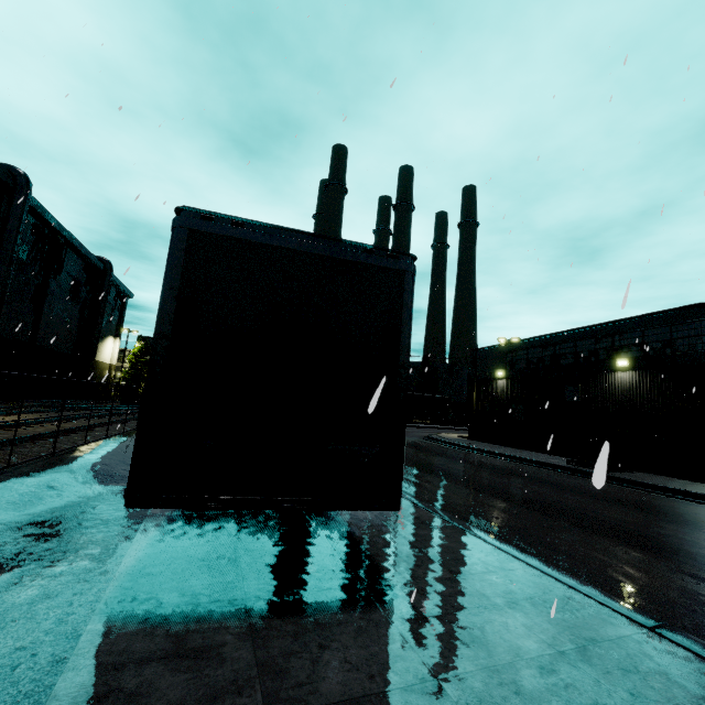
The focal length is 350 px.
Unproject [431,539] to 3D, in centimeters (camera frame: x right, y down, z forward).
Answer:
(123, 291, 550)

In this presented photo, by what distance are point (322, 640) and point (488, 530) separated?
205 inches

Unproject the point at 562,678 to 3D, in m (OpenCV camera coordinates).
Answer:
(1.62, 2.52, 2.73)

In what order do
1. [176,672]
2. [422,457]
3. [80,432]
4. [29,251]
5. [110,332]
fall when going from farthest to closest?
[110,332] → [29,251] → [422,457] → [80,432] → [176,672]

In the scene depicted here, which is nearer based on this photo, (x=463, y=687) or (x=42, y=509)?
(x=463, y=687)

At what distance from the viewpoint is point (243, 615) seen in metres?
3.17

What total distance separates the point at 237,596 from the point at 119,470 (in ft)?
27.2

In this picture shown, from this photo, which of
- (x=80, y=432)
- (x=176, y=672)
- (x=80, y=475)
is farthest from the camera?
(x=80, y=432)

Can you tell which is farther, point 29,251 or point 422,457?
point 29,251

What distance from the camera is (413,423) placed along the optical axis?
191 ft

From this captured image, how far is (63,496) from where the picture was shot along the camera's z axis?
7.34m

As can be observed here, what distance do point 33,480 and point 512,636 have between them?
9.25 metres

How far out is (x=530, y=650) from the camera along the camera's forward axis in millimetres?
3025

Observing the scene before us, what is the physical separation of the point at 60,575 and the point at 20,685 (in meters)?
1.94

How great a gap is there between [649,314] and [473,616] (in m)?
20.6

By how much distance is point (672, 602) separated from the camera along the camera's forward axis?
470 cm

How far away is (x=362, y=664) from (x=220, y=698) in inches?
40.4

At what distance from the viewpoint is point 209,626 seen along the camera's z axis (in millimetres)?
2975

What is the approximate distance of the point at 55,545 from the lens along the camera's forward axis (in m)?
5.20

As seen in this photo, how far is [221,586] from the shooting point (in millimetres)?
3609

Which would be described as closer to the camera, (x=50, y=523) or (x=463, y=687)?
(x=463, y=687)

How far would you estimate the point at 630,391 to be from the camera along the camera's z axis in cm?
1847

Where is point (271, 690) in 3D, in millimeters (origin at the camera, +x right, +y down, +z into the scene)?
(-546, 2275, 2375)
